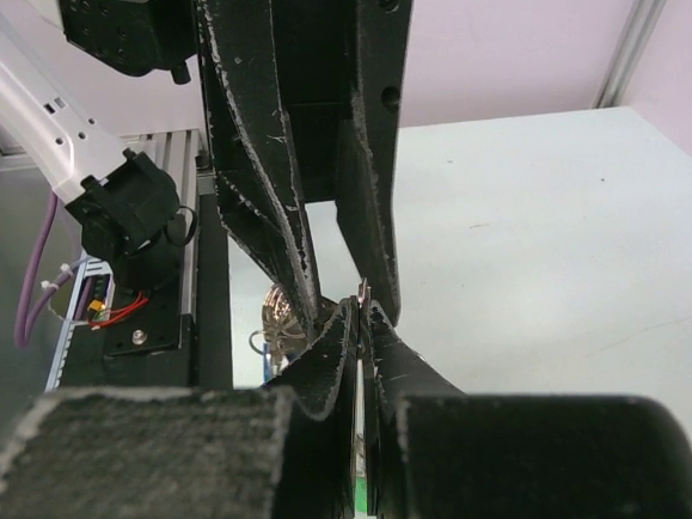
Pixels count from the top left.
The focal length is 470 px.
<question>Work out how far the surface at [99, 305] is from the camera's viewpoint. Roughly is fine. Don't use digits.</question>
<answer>Fifty centimetres</answer>
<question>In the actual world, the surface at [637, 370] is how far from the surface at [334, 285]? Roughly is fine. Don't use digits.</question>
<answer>Thirty-three centimetres</answer>
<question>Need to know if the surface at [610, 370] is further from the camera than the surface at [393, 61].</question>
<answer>Yes</answer>
